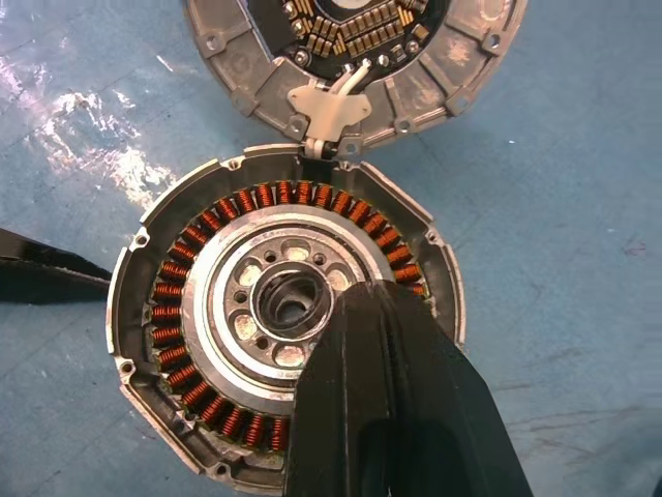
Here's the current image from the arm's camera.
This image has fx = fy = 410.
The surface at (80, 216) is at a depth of 14.8 cm.
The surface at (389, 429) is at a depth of 6.2 cm.
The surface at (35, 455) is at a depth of 12.5 cm.
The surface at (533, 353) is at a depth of 14.6 cm.
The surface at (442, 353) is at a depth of 7.1 cm.
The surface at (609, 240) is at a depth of 16.3 cm.
